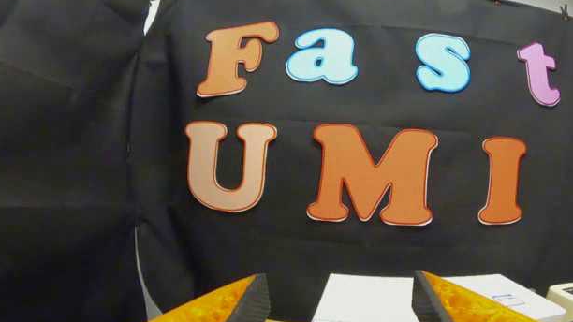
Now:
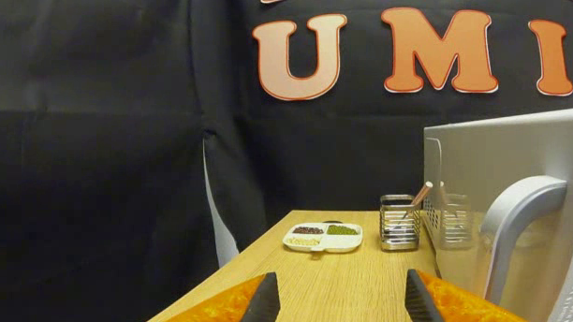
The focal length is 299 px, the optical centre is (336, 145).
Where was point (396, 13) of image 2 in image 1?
[330, 131]
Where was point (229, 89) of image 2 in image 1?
[164, 179]
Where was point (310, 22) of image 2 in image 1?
[240, 130]
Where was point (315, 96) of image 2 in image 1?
[239, 211]
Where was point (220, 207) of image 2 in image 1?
[150, 288]
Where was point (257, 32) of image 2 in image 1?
[190, 129]
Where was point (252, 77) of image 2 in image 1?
[182, 176]
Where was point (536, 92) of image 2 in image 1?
[475, 222]
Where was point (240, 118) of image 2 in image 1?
[172, 209]
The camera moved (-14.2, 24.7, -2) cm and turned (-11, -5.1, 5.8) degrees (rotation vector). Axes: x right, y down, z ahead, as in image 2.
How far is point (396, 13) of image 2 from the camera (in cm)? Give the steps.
Match in image 1: (330, 131)
Lens distortion: too large to triangulate
Depth by eye ≈ 87.4 cm
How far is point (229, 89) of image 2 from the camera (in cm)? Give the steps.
Match in image 1: (164, 179)
Lens distortion: too large to triangulate
Depth by eye ≈ 100.9 cm
